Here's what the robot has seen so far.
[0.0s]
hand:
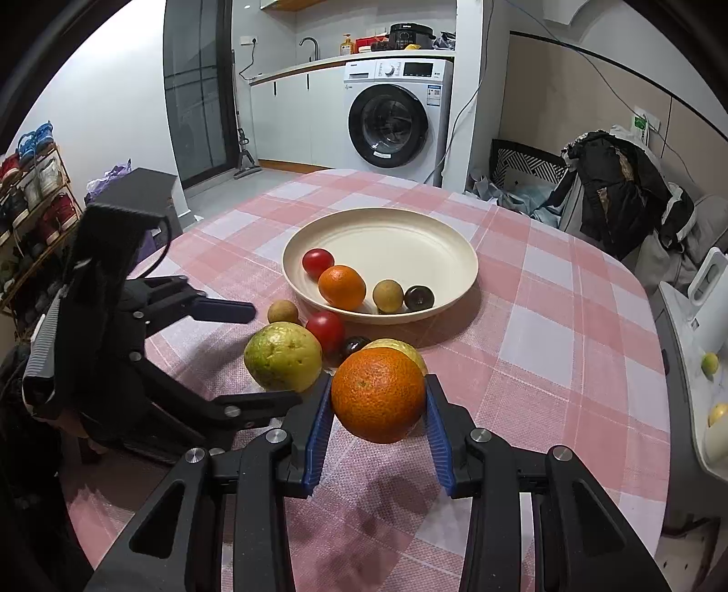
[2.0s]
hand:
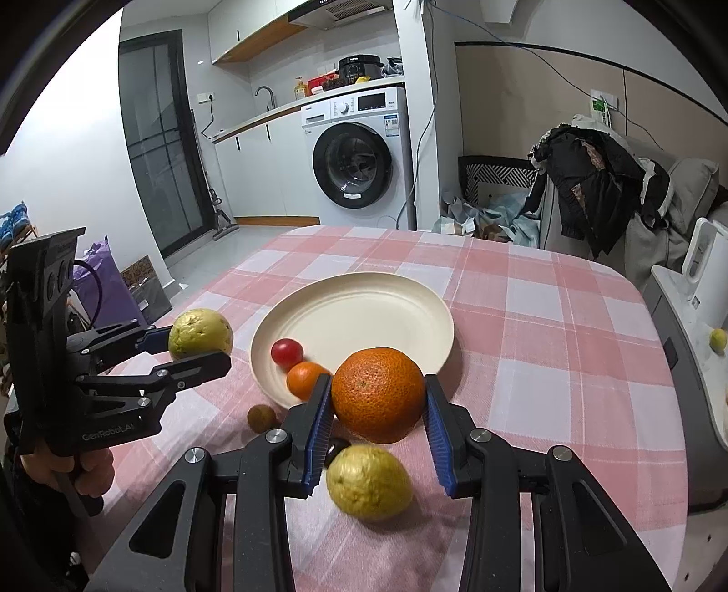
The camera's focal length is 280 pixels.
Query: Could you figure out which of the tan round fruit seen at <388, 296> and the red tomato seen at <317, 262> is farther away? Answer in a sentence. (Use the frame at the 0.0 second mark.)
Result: The farther one is the red tomato.
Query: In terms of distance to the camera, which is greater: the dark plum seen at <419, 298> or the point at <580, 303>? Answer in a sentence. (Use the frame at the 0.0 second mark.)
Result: That would be the point at <580, 303>.
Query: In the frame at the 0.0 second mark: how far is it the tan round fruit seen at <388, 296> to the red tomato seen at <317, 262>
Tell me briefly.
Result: ~0.084 metres
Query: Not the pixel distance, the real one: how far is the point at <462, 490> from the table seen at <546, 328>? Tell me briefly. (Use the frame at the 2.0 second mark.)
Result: ~0.264 metres
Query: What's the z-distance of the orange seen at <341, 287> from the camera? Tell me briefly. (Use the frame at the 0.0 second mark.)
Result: Roughly 0.223 metres.
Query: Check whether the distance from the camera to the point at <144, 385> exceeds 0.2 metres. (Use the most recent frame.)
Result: no
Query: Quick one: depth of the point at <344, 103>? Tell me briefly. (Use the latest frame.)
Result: Approximately 1.139 metres.
